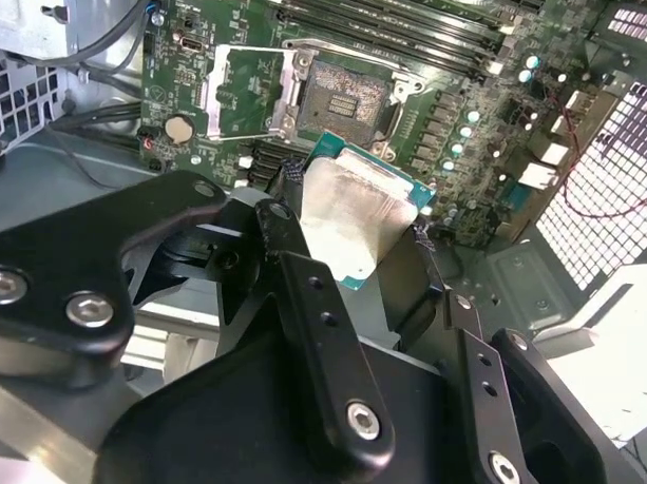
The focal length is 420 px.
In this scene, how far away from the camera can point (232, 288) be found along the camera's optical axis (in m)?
0.108

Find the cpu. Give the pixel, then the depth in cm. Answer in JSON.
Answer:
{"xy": [349, 236], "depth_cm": 14.4}

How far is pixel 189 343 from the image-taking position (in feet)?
1.426

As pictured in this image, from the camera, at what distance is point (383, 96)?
29.7 cm

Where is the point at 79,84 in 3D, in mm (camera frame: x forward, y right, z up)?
(314, -186, 120)

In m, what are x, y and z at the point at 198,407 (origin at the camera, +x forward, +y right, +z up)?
(0.061, -0.018, -0.024)

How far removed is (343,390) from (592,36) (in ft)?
1.028

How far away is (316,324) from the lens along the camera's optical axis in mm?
75

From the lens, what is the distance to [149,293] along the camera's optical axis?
0.100 m

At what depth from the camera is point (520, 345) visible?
11.2 centimetres

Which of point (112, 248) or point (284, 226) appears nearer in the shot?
point (112, 248)

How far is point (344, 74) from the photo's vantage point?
0.944 ft

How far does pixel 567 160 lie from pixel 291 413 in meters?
0.303

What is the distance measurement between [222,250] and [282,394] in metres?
0.047

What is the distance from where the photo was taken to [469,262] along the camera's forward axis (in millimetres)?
351

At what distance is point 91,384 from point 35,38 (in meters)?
0.219

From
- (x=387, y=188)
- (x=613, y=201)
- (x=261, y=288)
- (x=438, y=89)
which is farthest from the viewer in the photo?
(x=438, y=89)

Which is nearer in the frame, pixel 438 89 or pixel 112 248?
pixel 112 248
